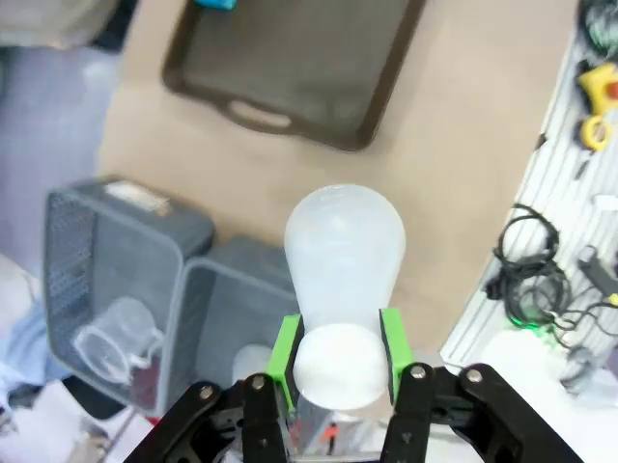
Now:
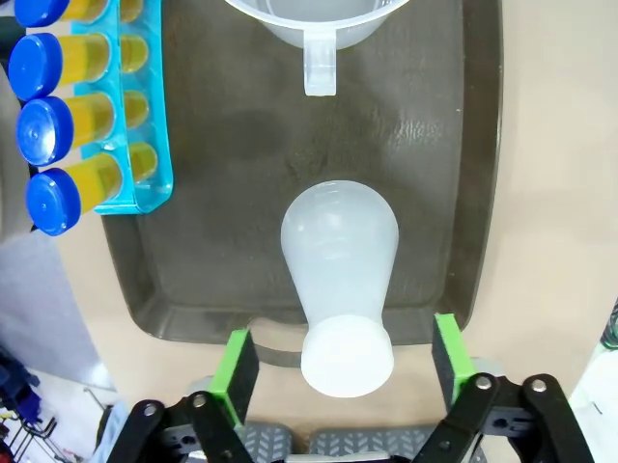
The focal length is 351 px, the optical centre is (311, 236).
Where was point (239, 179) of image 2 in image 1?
[270, 15]
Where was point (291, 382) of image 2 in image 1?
[237, 170]
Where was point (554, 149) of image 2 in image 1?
[461, 64]
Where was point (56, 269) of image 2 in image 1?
[52, 148]
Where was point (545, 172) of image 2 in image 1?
[451, 74]
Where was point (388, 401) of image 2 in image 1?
hidden
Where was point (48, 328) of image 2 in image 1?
[19, 203]
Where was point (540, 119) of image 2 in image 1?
[454, 42]
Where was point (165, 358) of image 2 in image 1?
[158, 127]
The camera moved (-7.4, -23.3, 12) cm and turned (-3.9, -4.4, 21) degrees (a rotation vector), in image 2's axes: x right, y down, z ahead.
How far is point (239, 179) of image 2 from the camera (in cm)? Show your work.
In image 1: (270, 15)
Lens distortion: too large to triangulate
Estimated depth ≈ 25.0 cm
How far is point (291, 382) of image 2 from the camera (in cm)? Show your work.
In image 1: (237, 170)
Lens distortion: too large to triangulate
Estimated depth ≈ 33.7 cm
